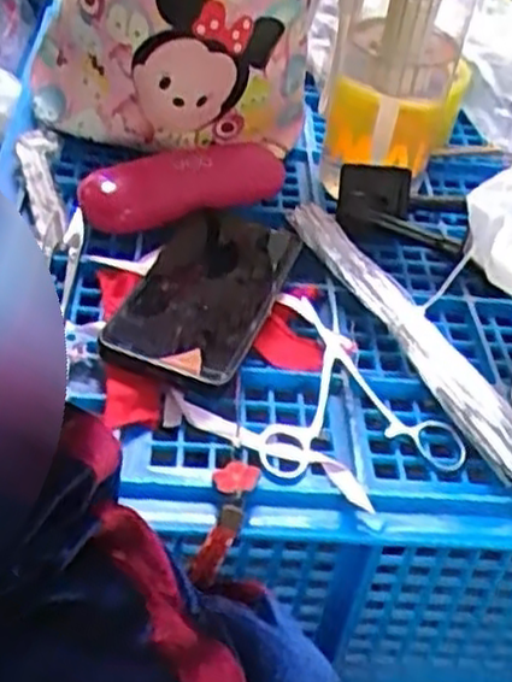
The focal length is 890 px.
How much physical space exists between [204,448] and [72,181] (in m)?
0.248

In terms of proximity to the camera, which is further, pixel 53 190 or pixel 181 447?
pixel 53 190

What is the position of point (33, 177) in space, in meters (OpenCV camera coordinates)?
(-0.150, -0.110, 0.594)

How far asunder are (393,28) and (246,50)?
0.107 meters

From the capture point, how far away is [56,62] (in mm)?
653

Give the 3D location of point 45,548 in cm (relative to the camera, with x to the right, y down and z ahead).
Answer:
(-7.5, 7.4, 31.8)

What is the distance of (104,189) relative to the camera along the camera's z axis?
599 millimetres

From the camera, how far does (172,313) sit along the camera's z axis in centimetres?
71.5

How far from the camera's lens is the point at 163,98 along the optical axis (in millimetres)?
600

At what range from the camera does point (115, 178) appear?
60.3 centimetres

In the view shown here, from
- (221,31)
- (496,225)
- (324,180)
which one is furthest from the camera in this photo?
(324,180)

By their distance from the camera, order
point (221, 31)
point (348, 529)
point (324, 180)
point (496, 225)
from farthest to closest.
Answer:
point (324, 180) > point (221, 31) > point (496, 225) > point (348, 529)

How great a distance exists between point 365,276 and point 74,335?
19.1 centimetres

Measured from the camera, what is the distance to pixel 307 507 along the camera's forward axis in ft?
1.488

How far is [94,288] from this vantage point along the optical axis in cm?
55.2

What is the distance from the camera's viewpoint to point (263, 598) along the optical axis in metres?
0.413

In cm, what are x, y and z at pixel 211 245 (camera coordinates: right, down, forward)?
(-3.5, -7.4, 68.6)

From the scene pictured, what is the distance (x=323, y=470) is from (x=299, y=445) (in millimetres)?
20

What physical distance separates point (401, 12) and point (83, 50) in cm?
22.2

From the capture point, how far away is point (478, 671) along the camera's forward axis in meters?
0.555

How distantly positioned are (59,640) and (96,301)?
0.267 metres

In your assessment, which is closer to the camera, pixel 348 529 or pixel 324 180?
pixel 348 529
